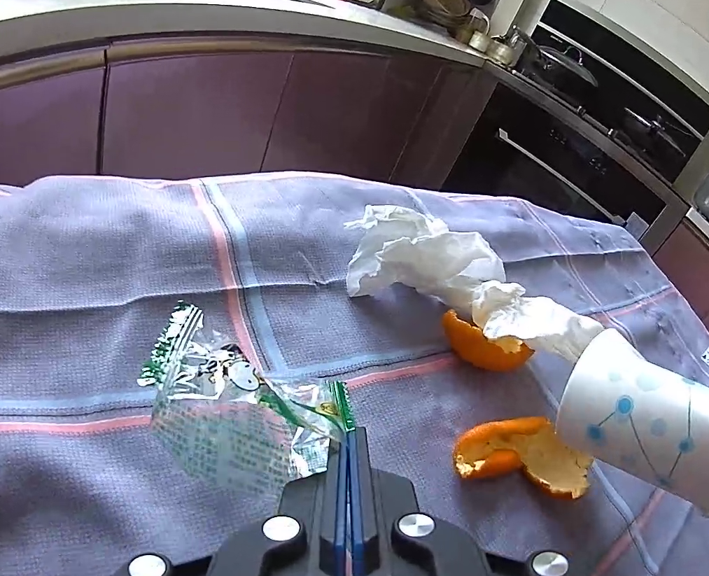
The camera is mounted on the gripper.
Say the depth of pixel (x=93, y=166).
1.5 feet.
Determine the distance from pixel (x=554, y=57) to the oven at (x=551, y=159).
1.4 feet.
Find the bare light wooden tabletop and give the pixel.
Can't see any bare light wooden tabletop.
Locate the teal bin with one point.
Not in view.
